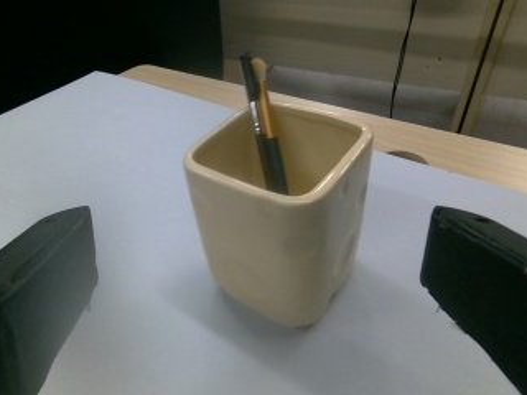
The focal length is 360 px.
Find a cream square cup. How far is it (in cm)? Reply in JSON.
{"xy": [279, 239], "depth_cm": 16.7}
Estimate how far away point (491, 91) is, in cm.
117.7
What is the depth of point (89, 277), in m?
0.09
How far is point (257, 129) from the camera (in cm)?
22.1
